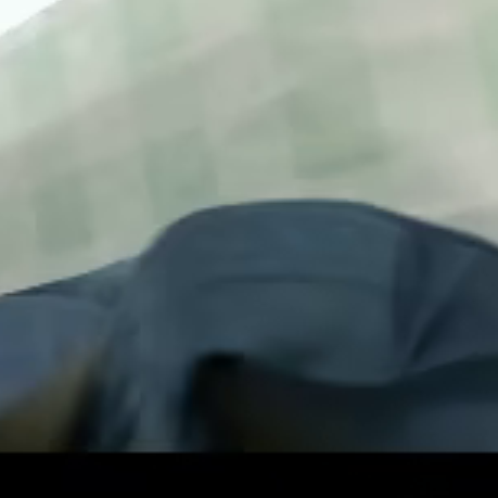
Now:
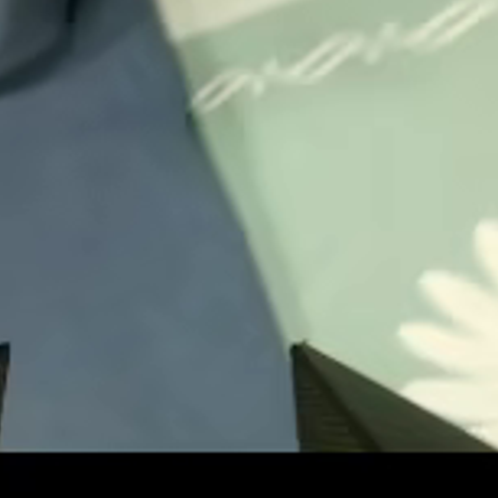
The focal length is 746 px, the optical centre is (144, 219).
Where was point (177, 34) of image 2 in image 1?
out of view
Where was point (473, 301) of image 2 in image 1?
out of view
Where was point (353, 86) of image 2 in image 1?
out of view
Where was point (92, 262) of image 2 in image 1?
out of view
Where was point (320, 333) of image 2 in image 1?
out of view
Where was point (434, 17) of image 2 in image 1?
out of view
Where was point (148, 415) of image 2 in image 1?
out of view
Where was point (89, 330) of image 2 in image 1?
out of view
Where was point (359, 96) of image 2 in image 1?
out of view
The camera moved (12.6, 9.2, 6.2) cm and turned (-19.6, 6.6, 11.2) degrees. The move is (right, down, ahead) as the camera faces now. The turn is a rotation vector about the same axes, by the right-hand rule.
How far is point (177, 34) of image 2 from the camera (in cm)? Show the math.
Same point in image 1: out of view, so can't triangulate
Depth by eye ≈ 24.2 cm
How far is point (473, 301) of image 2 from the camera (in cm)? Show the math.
Same point in image 1: out of view, so can't triangulate
Depth by eye ≈ 22.3 cm
